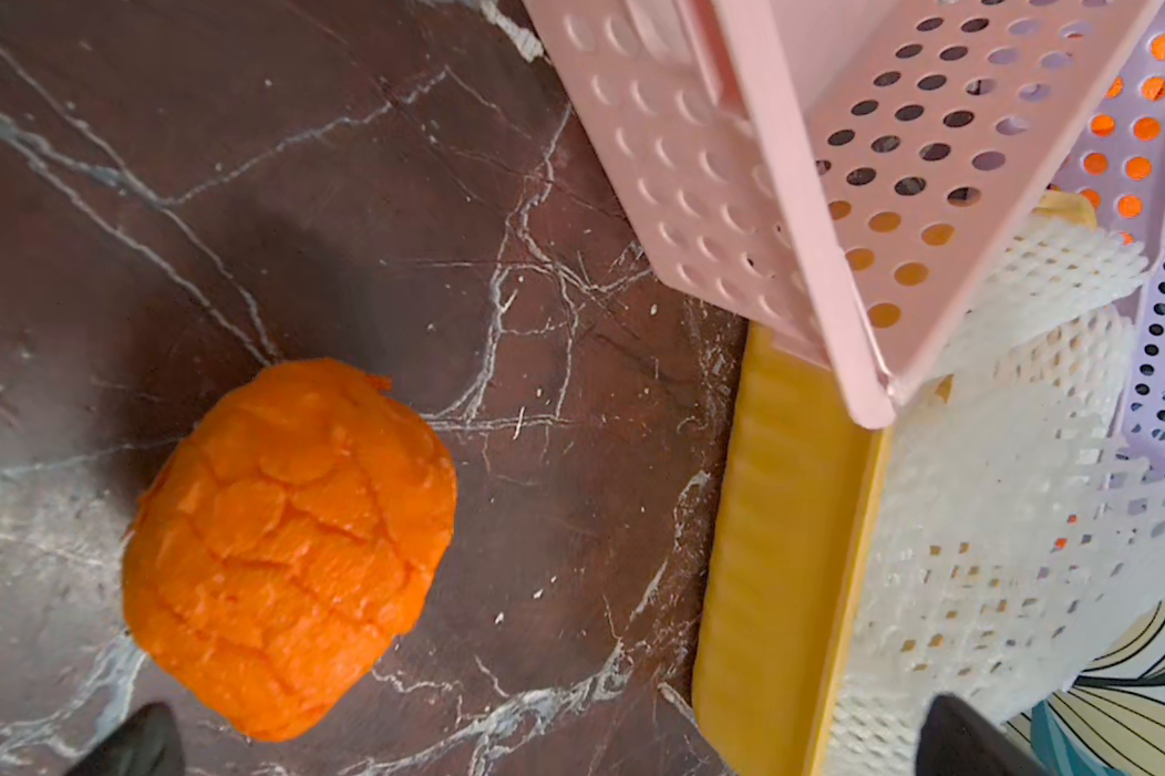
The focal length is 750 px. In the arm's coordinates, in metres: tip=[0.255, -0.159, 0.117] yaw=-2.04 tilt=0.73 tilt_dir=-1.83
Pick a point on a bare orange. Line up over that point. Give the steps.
Bare orange: pixel (292, 545)
Where the gripper would land: (373, 553)
Error right in the picture ≈ -0.011 m
Error up in the picture ≈ 0.004 m
Picture right, in the arm's axes = (cos(yaw), sin(yaw)) = (cos(-2.04), sin(-2.04)) = (-0.452, -0.892)
Picture up, in the arm's axes = (-sin(yaw), cos(yaw)) = (0.892, -0.452)
Move = error right × picture right + error up × picture up = -0.011 × (-0.452, -0.892) + 0.004 × (0.892, -0.452) = (0.009, 0.008) m
Goal = tip + move = (0.255, -0.159) + (0.009, 0.008) = (0.264, -0.151) m
Length of the move = √(0.009² + 0.008²) = 0.012 m
Lined up to begin with (within 0.02 m)? 0.012 < 0.02, so yes
